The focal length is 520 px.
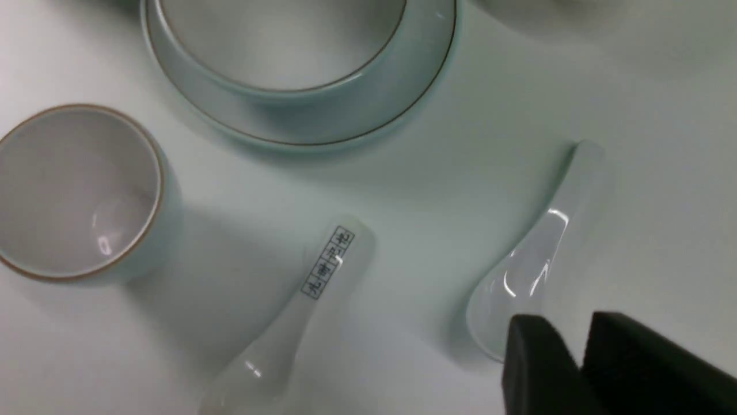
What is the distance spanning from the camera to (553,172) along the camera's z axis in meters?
0.312

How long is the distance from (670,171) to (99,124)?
31.1 cm

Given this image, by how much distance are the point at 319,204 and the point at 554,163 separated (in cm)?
14.2

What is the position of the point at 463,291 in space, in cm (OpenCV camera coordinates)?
(4.7, 4.1, 28.9)

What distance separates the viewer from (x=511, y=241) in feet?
0.981

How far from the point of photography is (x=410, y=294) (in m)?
0.286

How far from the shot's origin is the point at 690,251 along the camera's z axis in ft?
1.005

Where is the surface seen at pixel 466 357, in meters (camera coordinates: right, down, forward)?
(0.047, 0.075, 0.281)

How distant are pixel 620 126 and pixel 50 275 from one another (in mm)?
311

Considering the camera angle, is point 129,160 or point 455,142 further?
point 455,142

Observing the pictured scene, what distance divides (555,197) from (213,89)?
8.07 inches

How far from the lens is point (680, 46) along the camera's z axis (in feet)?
1.121

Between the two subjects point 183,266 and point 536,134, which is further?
point 536,134

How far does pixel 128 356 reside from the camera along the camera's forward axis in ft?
0.874

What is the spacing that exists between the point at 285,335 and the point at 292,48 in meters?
0.165

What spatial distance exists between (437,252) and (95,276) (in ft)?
0.555

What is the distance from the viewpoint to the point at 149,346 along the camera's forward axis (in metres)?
0.269

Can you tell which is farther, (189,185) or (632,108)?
(632,108)

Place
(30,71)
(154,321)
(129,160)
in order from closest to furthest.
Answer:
(129,160)
(154,321)
(30,71)

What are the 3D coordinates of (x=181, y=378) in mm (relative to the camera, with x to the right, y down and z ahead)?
(-100, 82, 266)

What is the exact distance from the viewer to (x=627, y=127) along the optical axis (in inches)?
12.75

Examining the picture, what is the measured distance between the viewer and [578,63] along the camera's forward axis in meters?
0.332

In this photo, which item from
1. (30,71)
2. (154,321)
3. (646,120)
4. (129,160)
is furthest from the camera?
(646,120)
